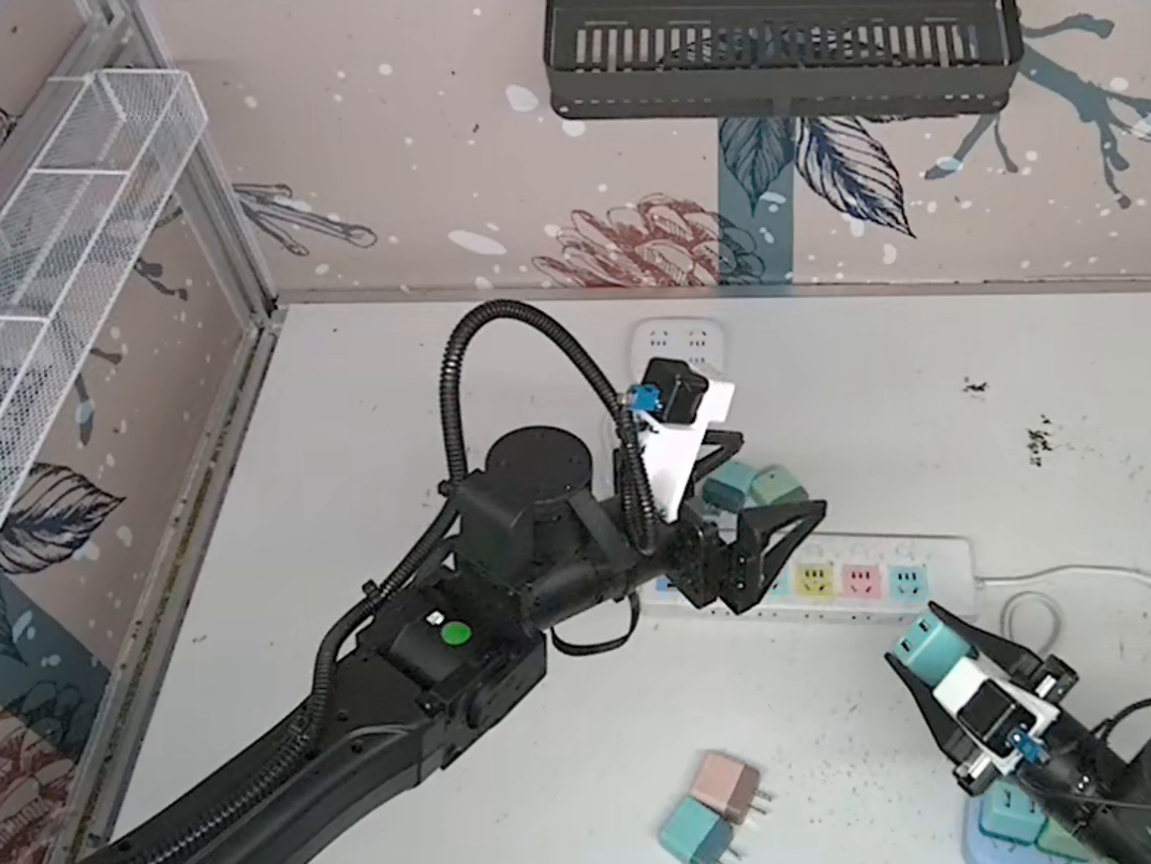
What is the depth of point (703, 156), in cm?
114.9
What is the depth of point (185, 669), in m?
0.961
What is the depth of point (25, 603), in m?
0.876
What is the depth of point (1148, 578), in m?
0.967
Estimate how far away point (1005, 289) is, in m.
1.275
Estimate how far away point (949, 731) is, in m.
0.673
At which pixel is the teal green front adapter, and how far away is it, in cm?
(705, 841), 82.2 cm
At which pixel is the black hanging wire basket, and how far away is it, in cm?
(628, 40), 95.8 cm
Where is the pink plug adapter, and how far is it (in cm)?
(726, 785), 84.9 cm
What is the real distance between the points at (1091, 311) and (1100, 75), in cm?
27.9
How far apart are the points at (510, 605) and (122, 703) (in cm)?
61.7
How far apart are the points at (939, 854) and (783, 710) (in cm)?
16.7
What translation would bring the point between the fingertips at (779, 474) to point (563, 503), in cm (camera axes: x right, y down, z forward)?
-12.2, 0.1, -16.4
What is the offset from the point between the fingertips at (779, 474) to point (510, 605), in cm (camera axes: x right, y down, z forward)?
-15.4, 5.8, -14.3
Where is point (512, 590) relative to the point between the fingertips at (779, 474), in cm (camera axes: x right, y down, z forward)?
-15.1, 4.8, -15.4
